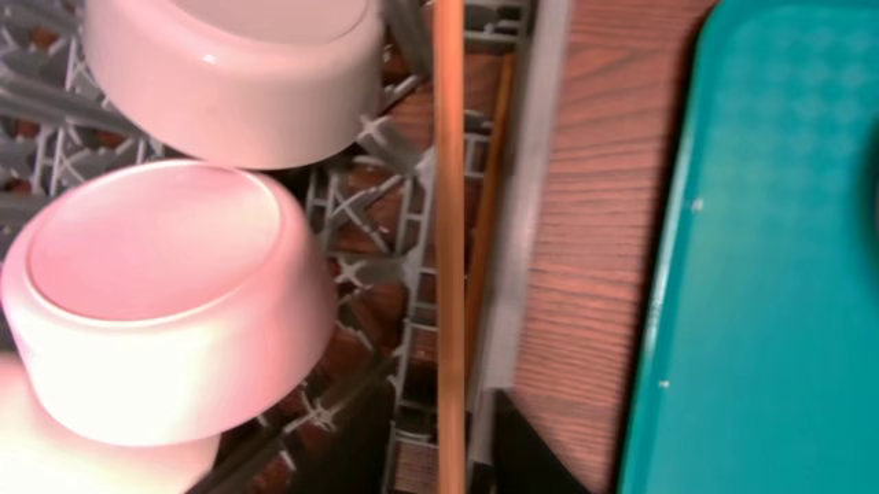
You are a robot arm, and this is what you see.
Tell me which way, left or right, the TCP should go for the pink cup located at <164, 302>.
Should be left.
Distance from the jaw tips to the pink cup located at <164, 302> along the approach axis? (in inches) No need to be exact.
2 in in the pointing direction.
